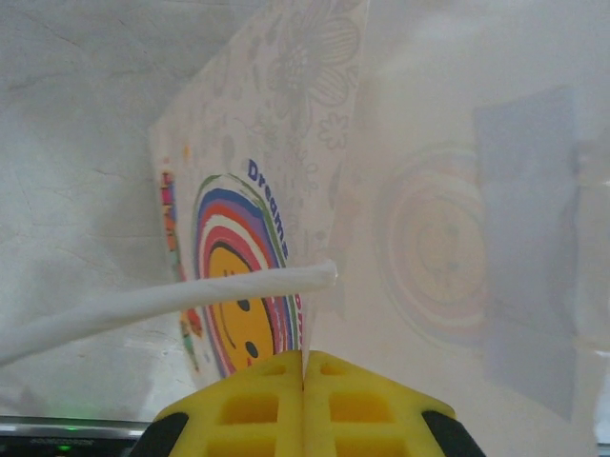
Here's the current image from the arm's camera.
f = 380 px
What's the range from the camera to the point at (34, 245), in meters?
=> Depth: 0.30 m.
Please determine how far apart the point at (104, 204) and the point at (34, 245) are. Give it in meters.
=> Estimated: 0.06 m.
Say which is more distant from the camera: the point at (149, 399) or the point at (354, 401).
=> I'd go with the point at (149, 399).
Estimate the distance from the camera to the point at (109, 290). Give it in meters.
=> 0.32 m, roughly.
how far between the point at (354, 401) and the point at (109, 290)
Give it in meters.
=> Just about 0.30 m.
How far away does the point at (125, 213) sit from the point where this was shot, in meters?
=> 0.32 m from the camera.
Camera distance of the point at (104, 204), in meters?
=> The point at (104, 204) sits about 0.31 m away.
